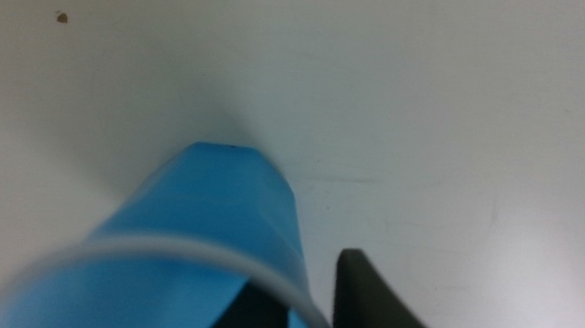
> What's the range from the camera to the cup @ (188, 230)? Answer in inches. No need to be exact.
5
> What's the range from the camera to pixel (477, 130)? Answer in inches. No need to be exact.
6
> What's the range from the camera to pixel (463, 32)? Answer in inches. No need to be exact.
5
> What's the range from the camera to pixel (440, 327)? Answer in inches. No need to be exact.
7
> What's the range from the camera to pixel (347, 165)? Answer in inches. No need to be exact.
6
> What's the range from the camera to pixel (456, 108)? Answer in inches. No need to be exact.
6
